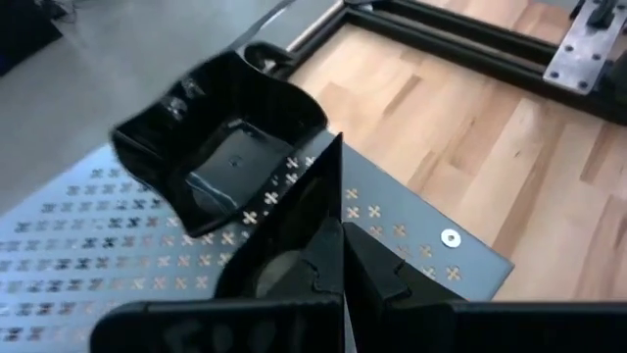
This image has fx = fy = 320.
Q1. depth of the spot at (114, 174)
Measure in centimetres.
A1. That's 22 cm.

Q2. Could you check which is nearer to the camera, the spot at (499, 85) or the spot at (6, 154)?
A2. The spot at (499, 85) is nearer the lens.

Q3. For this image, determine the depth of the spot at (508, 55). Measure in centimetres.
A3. Estimated at 43 cm.

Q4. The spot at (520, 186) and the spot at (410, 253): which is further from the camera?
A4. The spot at (520, 186) is farther.

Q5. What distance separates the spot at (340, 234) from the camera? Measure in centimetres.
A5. Looks like 9 cm.

